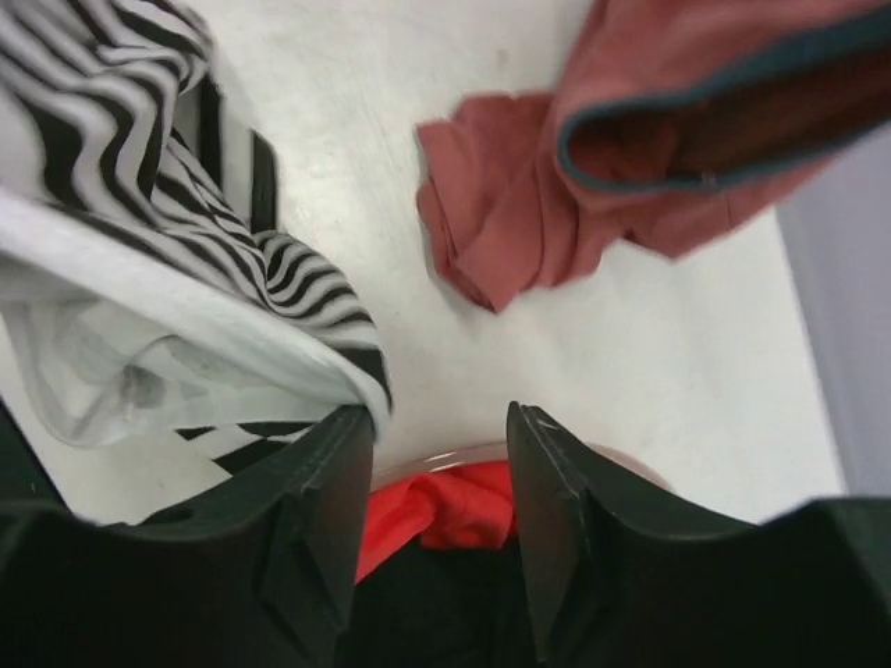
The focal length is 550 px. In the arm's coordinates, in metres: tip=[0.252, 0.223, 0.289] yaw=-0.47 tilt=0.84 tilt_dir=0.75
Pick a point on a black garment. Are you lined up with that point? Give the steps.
Black garment: at (435, 608)
Spot straight below the gripper: (300, 323)
Gap right in the image: about 0.077 m
Gap up in the image: about -0.196 m
Image right, in the arm's axes = (cos(yaw), sin(yaw)) = (cos(-0.47), sin(-0.47)) = (0.892, -0.453)
Image up, in the arm's axes = (-sin(yaw), cos(yaw)) = (0.453, 0.892)
Move = gap right * image right + gap up * image up = 0.077 * (0.892, -0.453) + (-0.196) * (0.453, 0.892) = (-0.020, -0.210) m
Goal = tip + move = (0.252, 0.223) + (-0.020, -0.210) = (0.232, 0.013) m
Length of the move = sqrt((-0.020)^2 + (-0.210)^2) = 0.211 m
Lined up (within 0.02 m)? 0.211 >= 0.02, so no
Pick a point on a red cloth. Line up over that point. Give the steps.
Red cloth: at (515, 223)
Spot straight below the gripper: (300, 323)
Gap right in the image: about 0.150 m
Gap up in the image: about 0.075 m
Image right, in the arm's axes = (cos(yaw), sin(yaw)) = (cos(-0.47), sin(-0.47)) = (0.892, -0.453)
Image up, in the arm's axes = (-sin(yaw), cos(yaw)) = (0.453, 0.892)
Move = gap right * image right + gap up * image up = 0.150 * (0.892, -0.453) + 0.075 * (0.453, 0.892) = (0.168, -0.001) m
Goal = tip + move = (0.252, 0.223) + (0.168, -0.001) = (0.420, 0.222) m
Length of the move = sqrt(0.168^2 + (-0.001)^2) = 0.168 m
Lined up before moving (within 0.02 m)? 0.168 >= 0.02, so no
